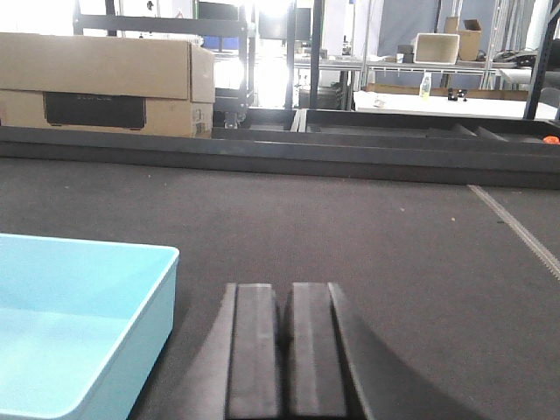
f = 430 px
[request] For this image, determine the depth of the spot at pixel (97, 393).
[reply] Looks like 31.9 cm.
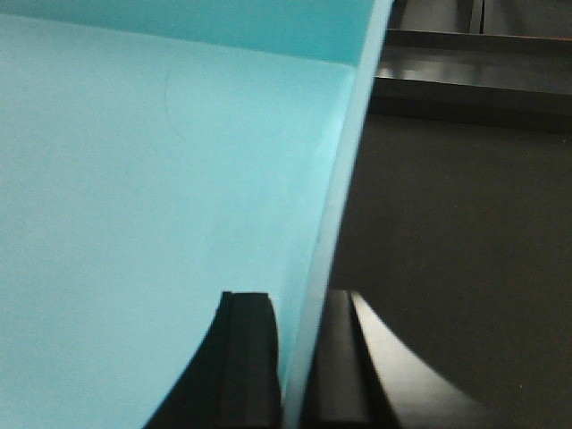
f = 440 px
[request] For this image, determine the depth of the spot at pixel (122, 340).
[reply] Looks like 17.7 cm.
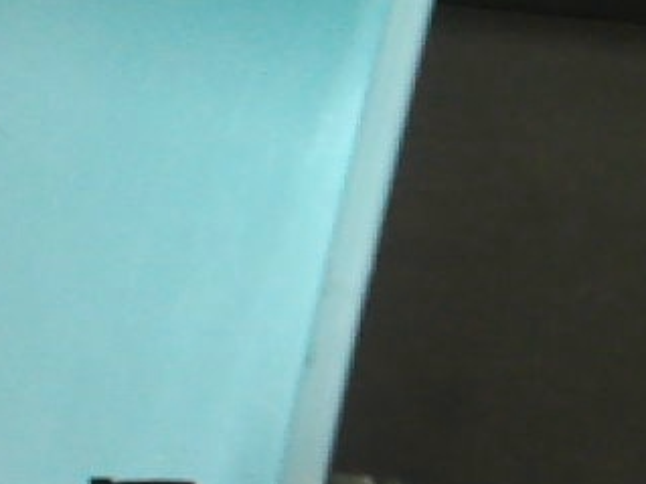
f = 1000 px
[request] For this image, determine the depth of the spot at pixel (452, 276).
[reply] Looks like 69.6 cm.
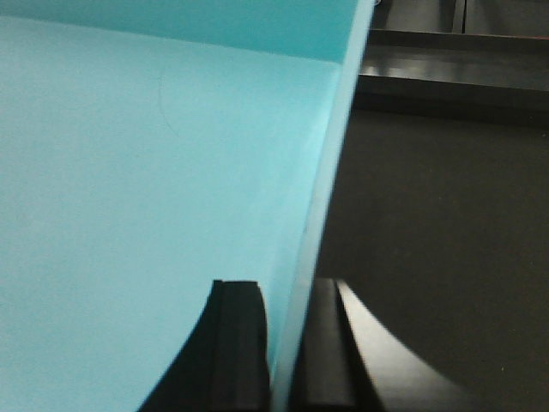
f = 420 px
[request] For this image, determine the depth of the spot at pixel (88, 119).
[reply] Looks like 21.5 cm.
